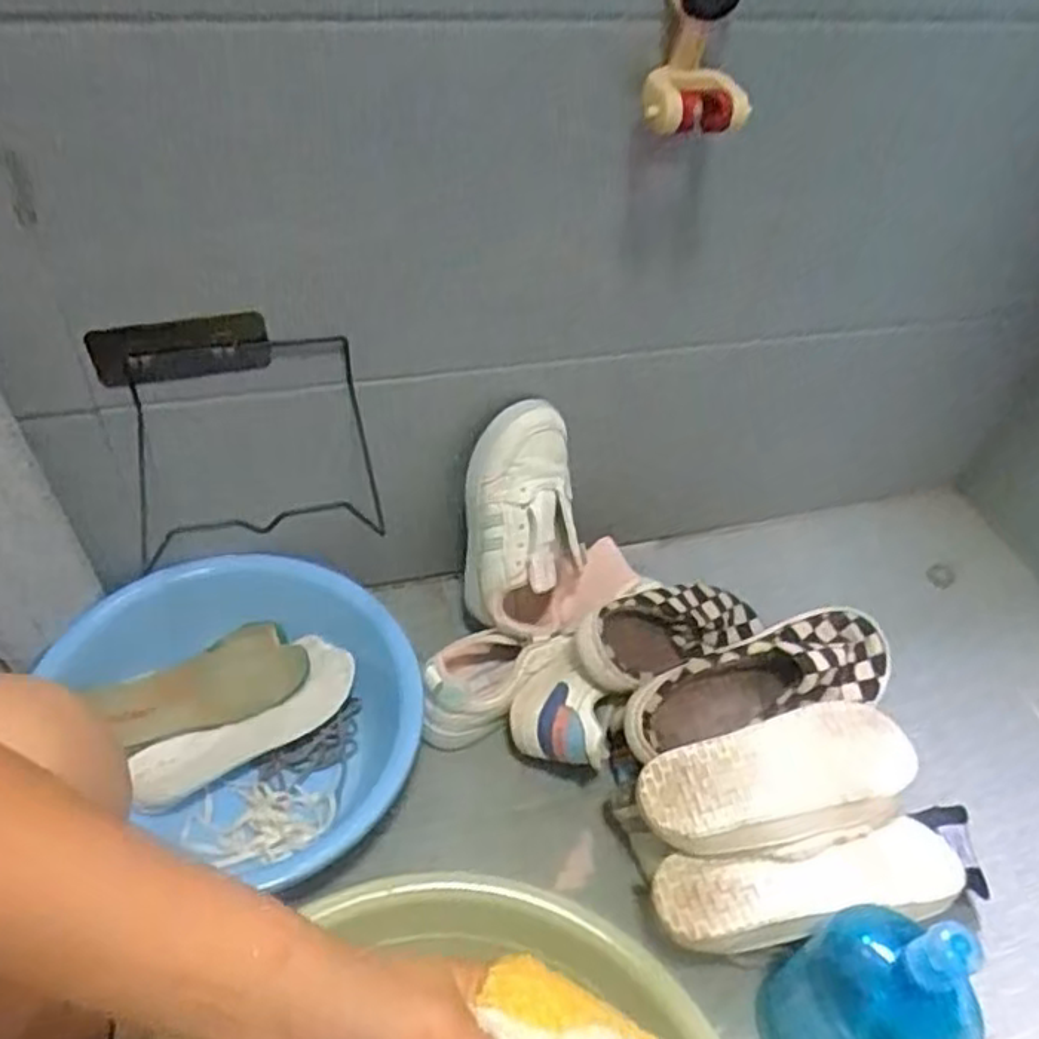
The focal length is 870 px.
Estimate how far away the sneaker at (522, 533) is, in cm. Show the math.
Opposite edges: (527, 398), (522, 636)
Physical size across the view: about 23.0 cm
Size in the image = sqrt((527 - 522)^2 + (636 - 398)^2) = 238 px
Distance = focal length * physical size / size in the image = 870 * 23.0 / 238 = 84.1 cm
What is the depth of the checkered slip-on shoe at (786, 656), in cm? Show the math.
Opposite edges: (623, 714), (888, 646)
Physical size across the view: about 25.4 cm
Size in the image = sqrt((888 - 623)^2 + (714 - 646)^2) = 274 px
Distance = focal length * physical size / size in the image = 870 * 25.4 / 274 = 80.6 cm
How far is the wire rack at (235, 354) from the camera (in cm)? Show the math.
Opposite edges: (97, 379), (347, 337)
Physical size across the view: about 22.5 cm
Size in the image = sqrt((347 - 97)^2 + (379 - 337)^2) = 254 px
Distance = focal length * physical size / size in the image = 870 * 22.5 / 254 = 77.1 cm
